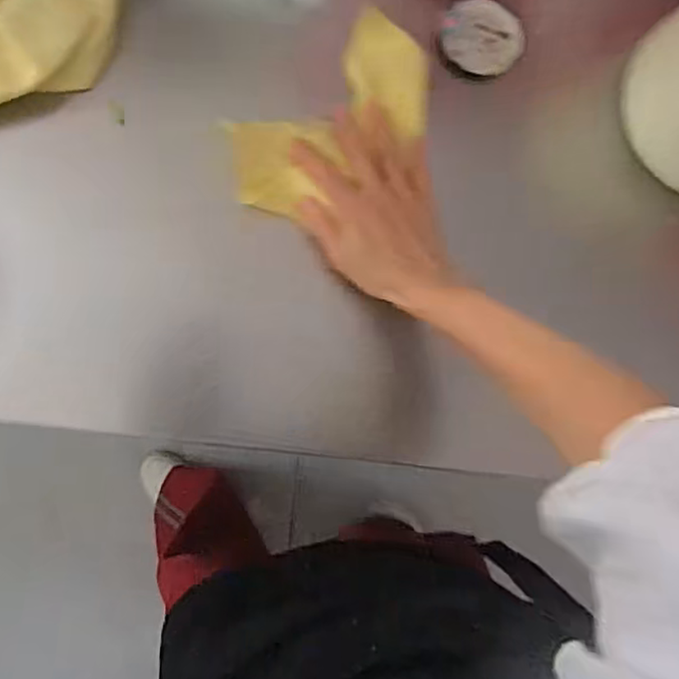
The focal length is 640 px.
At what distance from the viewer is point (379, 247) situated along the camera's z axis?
19.76 inches

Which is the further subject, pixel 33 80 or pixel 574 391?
pixel 33 80

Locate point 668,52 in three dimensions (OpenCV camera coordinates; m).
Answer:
(0.247, -0.226, 0.541)

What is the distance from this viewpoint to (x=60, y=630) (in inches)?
61.66

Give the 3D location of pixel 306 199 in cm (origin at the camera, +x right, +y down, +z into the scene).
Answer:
(-2.9, -11.6, 52.2)

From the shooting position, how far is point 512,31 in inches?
23.04

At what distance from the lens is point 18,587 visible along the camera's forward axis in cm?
150.5

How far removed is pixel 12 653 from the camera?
4.846 ft

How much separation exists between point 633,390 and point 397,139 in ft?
0.891

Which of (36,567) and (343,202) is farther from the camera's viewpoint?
(36,567)

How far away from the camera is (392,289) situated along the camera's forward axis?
493mm

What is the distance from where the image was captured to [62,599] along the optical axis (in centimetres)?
157.2

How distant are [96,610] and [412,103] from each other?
61.45 inches

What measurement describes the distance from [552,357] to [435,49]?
0.330m

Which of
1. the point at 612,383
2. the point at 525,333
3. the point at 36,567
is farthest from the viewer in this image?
the point at 36,567

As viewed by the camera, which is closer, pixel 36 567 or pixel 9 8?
pixel 9 8

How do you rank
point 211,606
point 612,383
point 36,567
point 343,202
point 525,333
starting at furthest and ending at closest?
point 36,567, point 211,606, point 343,202, point 525,333, point 612,383

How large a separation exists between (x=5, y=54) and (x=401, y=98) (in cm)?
32.7

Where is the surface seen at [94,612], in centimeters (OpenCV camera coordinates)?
(-63.5, 70.2, 161.6)

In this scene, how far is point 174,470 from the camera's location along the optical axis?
129.6cm

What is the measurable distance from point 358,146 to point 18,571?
1.464m

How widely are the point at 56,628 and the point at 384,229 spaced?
5.008 feet

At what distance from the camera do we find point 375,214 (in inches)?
20.23
